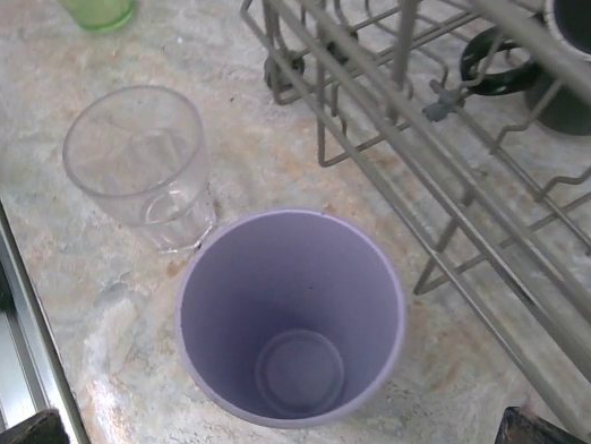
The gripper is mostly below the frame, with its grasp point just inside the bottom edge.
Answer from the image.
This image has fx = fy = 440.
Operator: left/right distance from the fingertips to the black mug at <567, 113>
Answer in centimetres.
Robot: Around 19.5 centimetres to the right.
